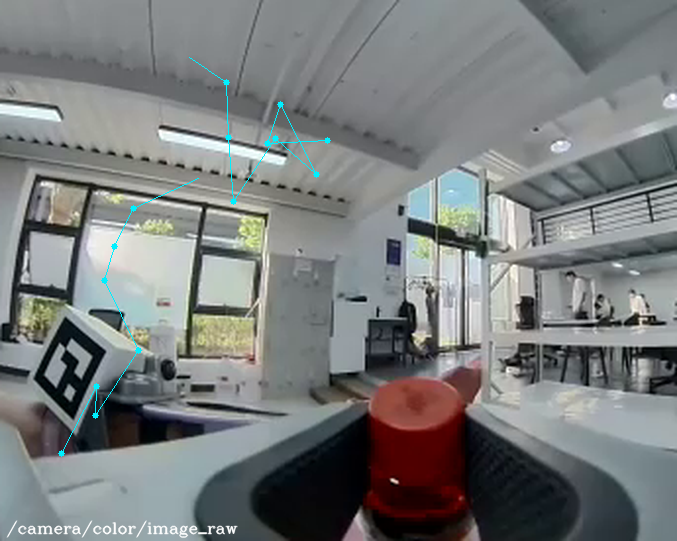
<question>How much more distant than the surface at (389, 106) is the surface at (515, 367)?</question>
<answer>1.11 meters</answer>
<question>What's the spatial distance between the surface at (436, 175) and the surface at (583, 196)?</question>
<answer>1.71 meters</answer>
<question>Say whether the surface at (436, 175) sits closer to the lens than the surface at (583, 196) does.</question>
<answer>No</answer>
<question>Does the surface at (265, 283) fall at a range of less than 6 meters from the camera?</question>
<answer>Yes</answer>
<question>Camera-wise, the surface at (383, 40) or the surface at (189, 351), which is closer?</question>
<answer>The surface at (383, 40)</answer>
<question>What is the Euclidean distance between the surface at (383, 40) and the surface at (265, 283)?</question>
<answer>3.03 meters</answer>
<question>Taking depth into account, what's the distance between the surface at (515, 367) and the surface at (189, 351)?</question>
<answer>4.46 meters</answer>
